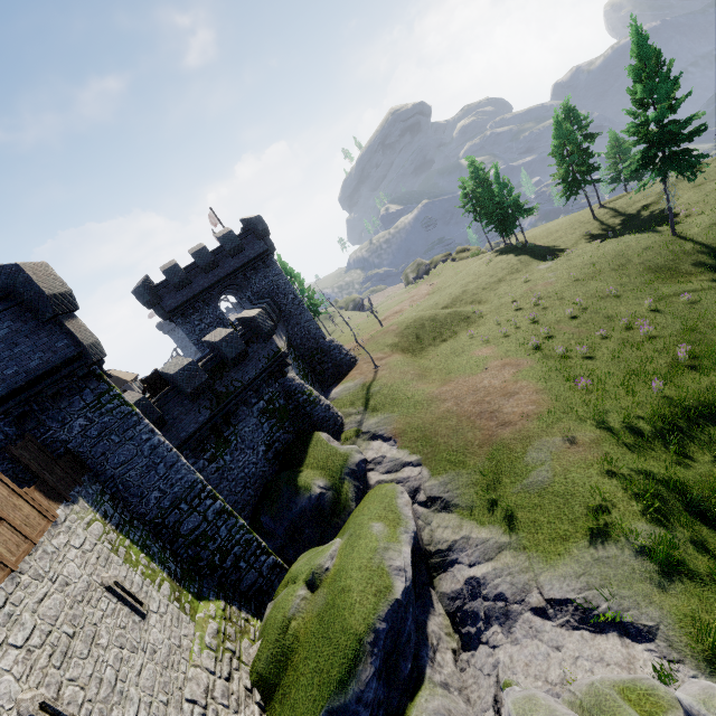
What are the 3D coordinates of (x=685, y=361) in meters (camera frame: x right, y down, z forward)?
(16.57, 0.20, 18.12)

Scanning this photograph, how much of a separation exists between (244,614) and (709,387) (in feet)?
71.8

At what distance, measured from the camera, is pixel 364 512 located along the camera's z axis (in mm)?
17000

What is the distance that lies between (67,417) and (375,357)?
23.5 metres

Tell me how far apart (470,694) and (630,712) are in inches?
330

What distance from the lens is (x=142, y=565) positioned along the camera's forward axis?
37.3ft

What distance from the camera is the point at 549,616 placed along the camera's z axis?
33.3 feet

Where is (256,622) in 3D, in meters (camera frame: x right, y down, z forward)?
(-3.99, 10.42, 14.09)

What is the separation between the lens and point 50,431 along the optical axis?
1168cm

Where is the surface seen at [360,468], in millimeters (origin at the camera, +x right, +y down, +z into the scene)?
(158, 6209, 20172)

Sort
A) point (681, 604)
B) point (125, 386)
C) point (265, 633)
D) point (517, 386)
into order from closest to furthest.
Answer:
point (681, 604), point (265, 633), point (517, 386), point (125, 386)

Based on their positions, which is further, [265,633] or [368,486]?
[368,486]

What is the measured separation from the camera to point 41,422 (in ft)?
37.9

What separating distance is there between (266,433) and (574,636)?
17.8 metres

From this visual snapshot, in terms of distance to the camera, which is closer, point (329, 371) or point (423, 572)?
point (423, 572)

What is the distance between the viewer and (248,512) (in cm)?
2103

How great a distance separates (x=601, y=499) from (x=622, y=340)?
44.0ft

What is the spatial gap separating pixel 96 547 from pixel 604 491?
15752mm

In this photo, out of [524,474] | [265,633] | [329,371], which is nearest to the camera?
[265,633]

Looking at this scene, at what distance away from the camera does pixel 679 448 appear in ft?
43.8

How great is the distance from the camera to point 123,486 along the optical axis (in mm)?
12773

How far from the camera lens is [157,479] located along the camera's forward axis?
13539mm

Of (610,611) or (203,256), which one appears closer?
(610,611)
